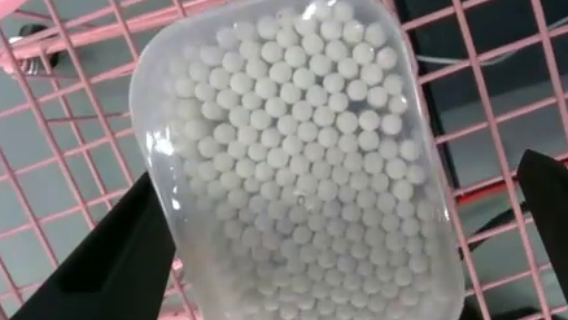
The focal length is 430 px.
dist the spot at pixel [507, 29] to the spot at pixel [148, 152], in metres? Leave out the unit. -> 0.619
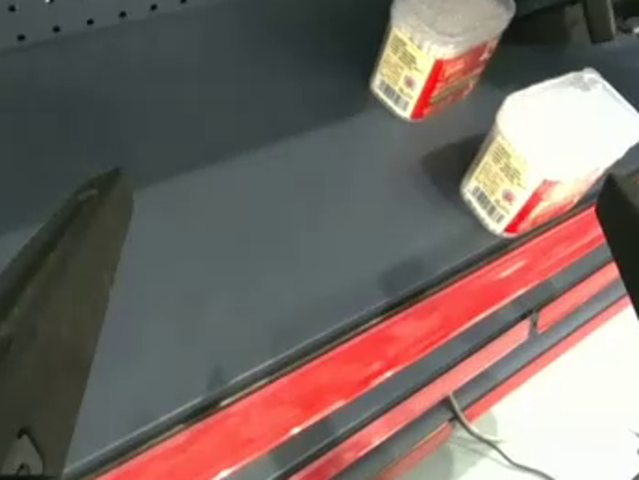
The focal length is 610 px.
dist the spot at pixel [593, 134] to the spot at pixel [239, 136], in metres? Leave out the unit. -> 0.223
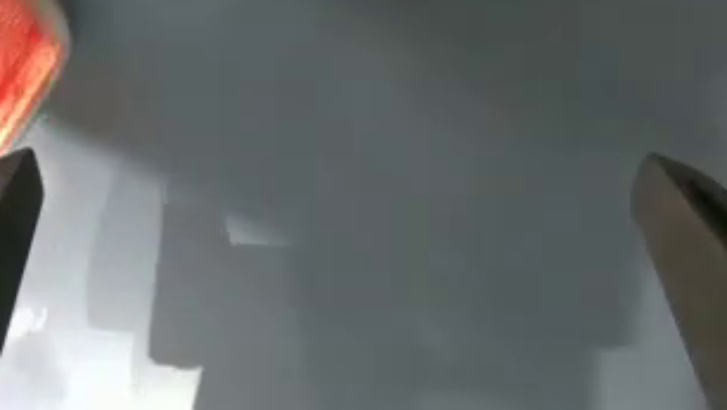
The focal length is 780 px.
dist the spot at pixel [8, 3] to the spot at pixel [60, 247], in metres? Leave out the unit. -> 0.062
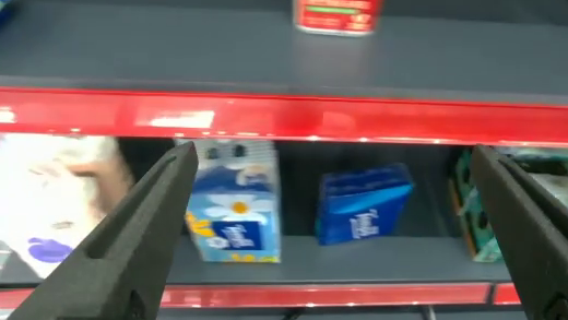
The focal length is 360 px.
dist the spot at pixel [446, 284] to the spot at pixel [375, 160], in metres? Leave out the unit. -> 0.283
